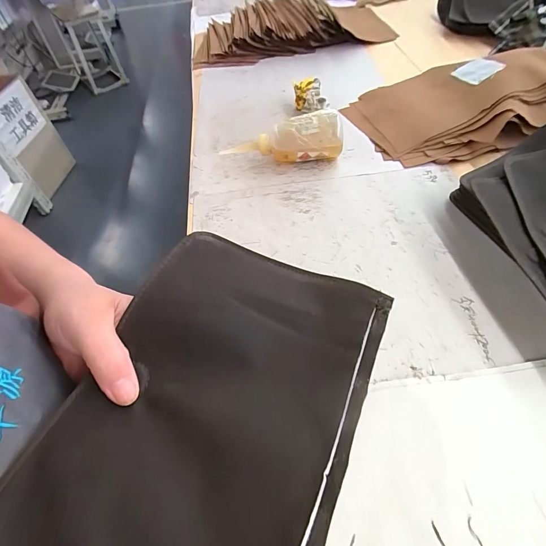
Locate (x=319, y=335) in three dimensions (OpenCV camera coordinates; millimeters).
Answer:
(29, 38, 202)

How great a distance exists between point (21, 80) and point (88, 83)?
1.006 meters

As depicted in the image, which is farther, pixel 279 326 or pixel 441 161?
pixel 441 161

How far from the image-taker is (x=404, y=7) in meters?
0.954

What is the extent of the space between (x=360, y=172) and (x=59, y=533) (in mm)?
481

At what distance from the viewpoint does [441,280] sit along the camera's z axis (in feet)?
1.172

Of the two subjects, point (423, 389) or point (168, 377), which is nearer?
point (168, 377)

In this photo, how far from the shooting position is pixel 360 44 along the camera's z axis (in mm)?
770

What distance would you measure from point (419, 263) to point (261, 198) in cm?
21.9

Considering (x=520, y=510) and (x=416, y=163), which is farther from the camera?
(x=416, y=163)

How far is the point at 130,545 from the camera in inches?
5.92

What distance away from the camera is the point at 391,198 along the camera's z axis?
1.454 ft

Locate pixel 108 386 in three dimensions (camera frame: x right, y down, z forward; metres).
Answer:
(-0.090, 0.062, 0.182)

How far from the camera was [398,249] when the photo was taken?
0.390 m

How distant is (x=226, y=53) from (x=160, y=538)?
84.4cm

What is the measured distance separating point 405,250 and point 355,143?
225 mm

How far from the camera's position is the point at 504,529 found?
228mm

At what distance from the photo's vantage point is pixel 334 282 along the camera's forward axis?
22.4 cm

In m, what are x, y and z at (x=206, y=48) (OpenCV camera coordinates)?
(-0.153, -0.511, 0.754)

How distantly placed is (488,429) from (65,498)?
0.970 feet

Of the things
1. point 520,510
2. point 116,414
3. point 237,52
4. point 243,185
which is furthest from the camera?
point 237,52

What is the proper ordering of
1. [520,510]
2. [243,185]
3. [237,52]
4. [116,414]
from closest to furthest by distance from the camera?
[116,414], [520,510], [243,185], [237,52]

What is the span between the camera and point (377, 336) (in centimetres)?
18.8
